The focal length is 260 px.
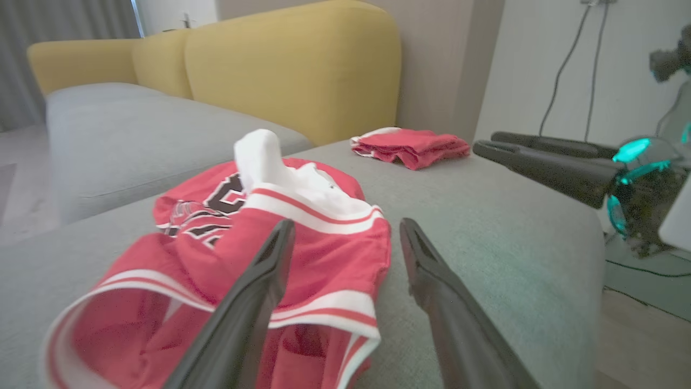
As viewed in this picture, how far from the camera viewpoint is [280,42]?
77.0cm

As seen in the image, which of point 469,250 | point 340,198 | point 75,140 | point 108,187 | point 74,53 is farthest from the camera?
point 74,53

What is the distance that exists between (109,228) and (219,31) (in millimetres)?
1082

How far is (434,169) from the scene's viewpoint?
1.409 ft

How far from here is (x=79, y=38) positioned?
232.5 centimetres

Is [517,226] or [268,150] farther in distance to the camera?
[517,226]

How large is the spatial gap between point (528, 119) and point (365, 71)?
0.58 metres

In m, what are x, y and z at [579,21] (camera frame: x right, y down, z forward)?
(0.641, -0.505, 0.678)

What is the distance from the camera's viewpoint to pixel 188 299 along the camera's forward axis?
124 mm

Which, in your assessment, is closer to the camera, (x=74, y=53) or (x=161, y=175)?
(x=161, y=175)

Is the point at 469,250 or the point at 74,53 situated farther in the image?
the point at 74,53

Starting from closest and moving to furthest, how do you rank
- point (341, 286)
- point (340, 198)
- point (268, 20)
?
point (341, 286), point (340, 198), point (268, 20)

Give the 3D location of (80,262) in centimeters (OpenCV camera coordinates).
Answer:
(-22.8, 4.9, 21.7)

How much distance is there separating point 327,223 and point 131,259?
0.11 meters

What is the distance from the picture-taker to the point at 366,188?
1.150 ft

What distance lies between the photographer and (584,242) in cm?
28.9

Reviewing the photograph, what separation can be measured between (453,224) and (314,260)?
20.5 centimetres

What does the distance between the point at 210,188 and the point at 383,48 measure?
2.237 feet

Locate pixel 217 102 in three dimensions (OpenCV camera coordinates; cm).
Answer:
(-57.8, -46.6, 118.1)

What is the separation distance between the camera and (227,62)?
102.2 centimetres

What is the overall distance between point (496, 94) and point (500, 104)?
3.6cm

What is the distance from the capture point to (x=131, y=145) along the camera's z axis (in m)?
0.56

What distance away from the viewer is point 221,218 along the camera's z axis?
0.21 metres
